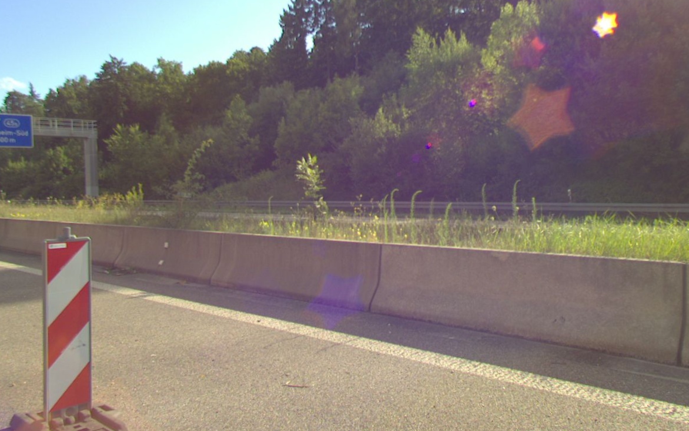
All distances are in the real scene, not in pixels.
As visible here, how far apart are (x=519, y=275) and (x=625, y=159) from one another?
25.2 m

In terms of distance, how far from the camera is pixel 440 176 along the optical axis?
3251cm

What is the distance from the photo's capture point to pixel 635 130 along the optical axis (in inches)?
957

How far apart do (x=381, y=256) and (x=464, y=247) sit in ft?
3.41

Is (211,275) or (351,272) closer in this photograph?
(351,272)

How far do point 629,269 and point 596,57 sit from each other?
2286 centimetres

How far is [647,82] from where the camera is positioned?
23822mm

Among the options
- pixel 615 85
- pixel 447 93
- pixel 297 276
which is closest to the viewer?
pixel 297 276

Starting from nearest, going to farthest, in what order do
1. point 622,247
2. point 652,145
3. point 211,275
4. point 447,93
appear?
point 622,247 < point 211,275 < point 652,145 < point 447,93

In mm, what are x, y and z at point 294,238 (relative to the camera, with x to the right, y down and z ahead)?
(-703, 321, 8532)

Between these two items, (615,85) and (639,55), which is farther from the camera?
(615,85)

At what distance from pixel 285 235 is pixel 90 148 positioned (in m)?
58.2

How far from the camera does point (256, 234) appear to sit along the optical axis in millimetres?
9529

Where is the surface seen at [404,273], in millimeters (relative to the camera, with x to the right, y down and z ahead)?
(728, 676, 7112)

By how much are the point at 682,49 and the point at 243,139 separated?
114ft

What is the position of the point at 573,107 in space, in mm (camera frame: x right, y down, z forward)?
(10272, -4711, 25639)

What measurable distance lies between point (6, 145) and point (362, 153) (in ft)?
128

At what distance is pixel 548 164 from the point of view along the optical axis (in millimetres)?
29566

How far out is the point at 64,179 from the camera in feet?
245

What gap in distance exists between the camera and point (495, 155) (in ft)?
105

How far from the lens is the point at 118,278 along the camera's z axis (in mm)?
10765

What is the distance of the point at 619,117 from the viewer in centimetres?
2625

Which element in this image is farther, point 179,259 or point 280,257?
point 179,259
